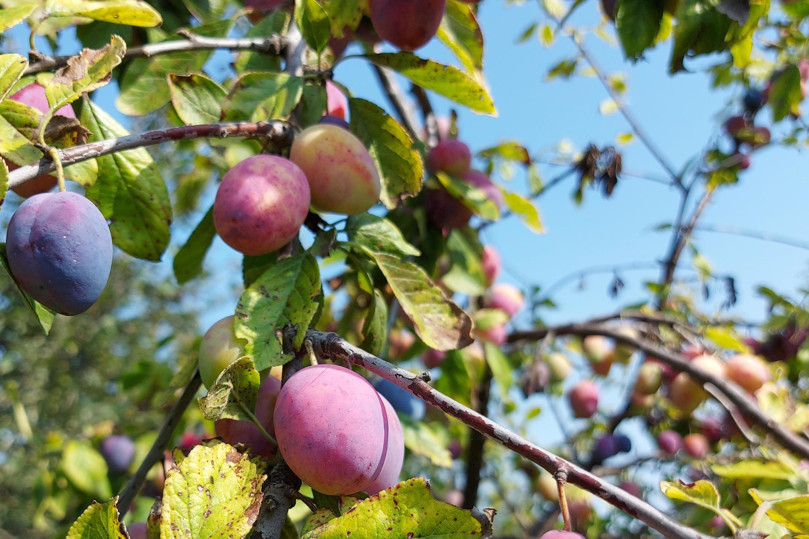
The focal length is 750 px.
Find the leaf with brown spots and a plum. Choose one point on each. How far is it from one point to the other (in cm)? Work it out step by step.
Leaf with brown spots: at (395, 537), depth ~ 20.7 cm
Plum: at (333, 428), depth ~ 22.5 cm
Gap in the image plane ~ 3.4 cm
Depth gap = 22.5 - 20.7 = 1.8 cm
Distance = sqrt(gap in the image plane**2 + depth gap**2) = sqrt(3.4**2 + 1.8**2) = 3.8 cm
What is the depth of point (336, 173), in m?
0.301
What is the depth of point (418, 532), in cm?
20.7
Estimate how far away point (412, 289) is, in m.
0.314
